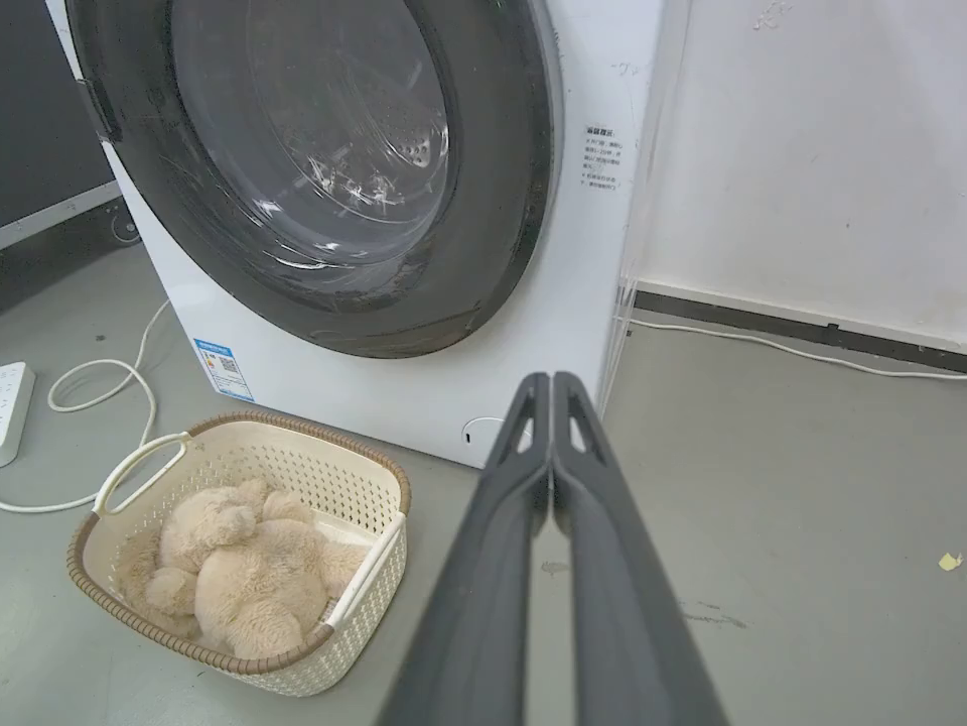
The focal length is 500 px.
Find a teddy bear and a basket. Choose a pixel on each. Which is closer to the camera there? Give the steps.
Teddy bear: at (253, 571), depth ≈ 48.2 cm
Basket: at (347, 480), depth ≈ 59.6 cm
Depths: 48.2 < 59.6
Closer to the camera: teddy bear
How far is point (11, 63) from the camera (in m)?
0.877
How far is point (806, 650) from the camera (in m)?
0.557
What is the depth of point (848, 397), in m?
0.886
